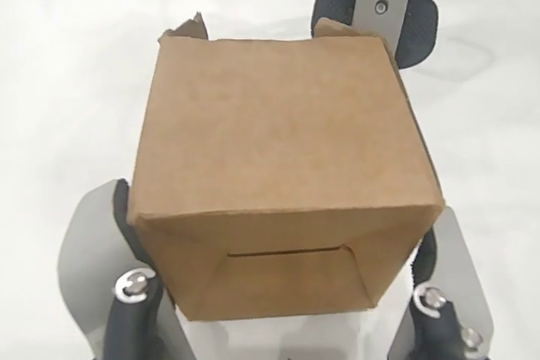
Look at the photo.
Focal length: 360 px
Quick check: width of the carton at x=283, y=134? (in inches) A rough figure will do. 3
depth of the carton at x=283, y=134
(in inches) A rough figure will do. 4
